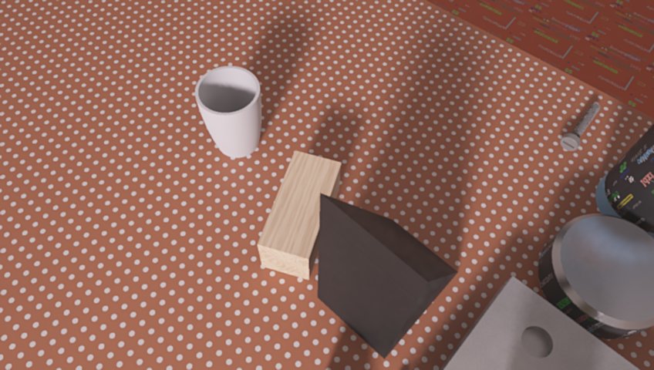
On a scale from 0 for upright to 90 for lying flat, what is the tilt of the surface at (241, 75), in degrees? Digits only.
1
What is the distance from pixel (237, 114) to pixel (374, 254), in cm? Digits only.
18.0
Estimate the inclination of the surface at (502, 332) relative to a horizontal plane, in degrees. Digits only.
0
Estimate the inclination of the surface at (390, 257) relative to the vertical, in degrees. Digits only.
1
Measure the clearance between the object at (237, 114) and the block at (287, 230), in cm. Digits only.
4.0
